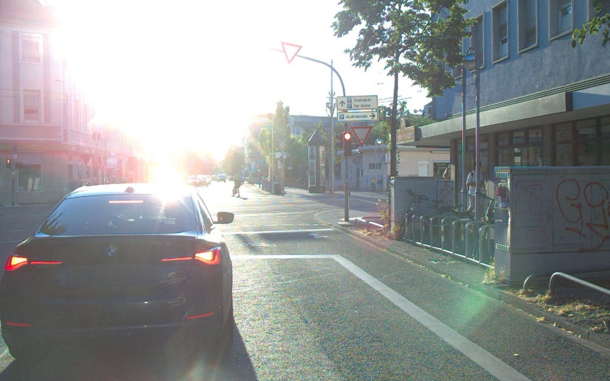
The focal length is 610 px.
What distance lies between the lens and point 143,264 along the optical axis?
4.70 m

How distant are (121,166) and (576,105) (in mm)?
57121

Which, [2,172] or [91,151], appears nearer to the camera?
[2,172]

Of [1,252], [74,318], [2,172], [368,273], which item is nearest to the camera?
[74,318]

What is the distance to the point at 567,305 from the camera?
701 cm

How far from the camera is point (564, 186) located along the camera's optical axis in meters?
8.84

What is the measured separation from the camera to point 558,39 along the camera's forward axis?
16.3 metres

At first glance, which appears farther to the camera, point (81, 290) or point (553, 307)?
point (553, 307)

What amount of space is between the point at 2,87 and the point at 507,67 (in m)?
32.6

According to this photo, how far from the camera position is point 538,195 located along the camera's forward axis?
8.79 metres

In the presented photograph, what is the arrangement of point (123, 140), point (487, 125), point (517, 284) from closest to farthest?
point (517, 284), point (487, 125), point (123, 140)

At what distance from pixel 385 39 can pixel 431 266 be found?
22.3 ft

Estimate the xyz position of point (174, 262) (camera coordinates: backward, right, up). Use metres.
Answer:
(-4.73, -1.00, -0.53)

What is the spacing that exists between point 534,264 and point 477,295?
3.87ft

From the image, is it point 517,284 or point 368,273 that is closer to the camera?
point 517,284

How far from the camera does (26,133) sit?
131 ft

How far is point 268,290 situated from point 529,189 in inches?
157

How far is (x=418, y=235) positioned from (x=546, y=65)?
20.3 feet

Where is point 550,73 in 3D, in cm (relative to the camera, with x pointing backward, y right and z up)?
(-1662, 681, 309)

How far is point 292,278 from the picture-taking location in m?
9.64

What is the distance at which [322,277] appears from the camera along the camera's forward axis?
9.70 m

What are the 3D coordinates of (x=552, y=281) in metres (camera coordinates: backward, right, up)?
(-8.75, 3.59, -1.26)

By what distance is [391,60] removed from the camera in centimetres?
1566
